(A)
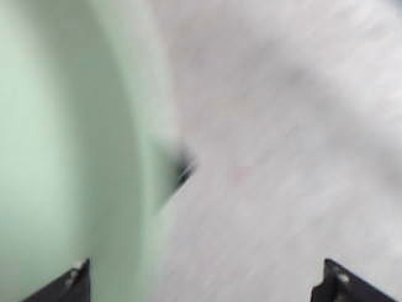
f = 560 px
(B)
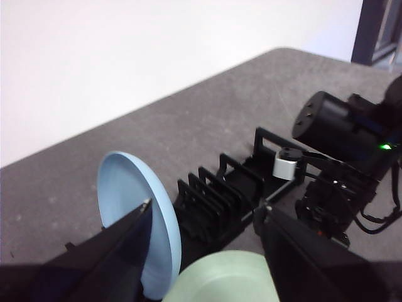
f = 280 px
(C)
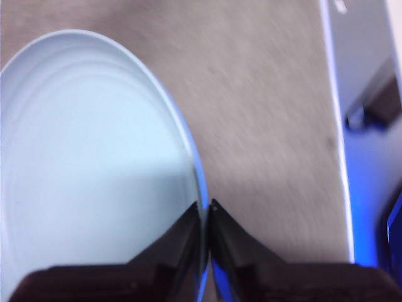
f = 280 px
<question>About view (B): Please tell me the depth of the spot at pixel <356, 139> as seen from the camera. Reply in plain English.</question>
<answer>That's 327mm.</answer>
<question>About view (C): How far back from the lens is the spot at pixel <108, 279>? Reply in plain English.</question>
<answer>The depth is 54mm.</answer>
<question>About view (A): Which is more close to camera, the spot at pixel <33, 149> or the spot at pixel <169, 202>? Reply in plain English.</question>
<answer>That's the spot at pixel <33, 149>.</answer>
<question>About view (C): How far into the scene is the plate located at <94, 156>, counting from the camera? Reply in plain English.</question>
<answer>The camera is 180mm from the plate located at <94, 156>.</answer>
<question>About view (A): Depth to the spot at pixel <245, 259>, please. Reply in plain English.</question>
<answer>Looks like 381mm.</answer>
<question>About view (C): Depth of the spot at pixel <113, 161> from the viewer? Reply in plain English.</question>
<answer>That's 173mm.</answer>
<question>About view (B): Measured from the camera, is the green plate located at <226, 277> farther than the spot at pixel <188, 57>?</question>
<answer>No.</answer>
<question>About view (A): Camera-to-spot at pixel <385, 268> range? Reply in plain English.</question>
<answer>Approximately 449mm.</answer>
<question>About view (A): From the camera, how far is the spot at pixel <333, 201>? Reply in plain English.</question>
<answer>467mm from the camera.</answer>
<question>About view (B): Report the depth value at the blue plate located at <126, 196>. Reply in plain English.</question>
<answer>I'd estimate 439mm.</answer>
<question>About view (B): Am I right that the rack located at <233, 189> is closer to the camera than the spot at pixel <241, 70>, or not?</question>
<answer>Yes.</answer>
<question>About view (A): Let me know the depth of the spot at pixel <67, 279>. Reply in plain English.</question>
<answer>119mm.</answer>
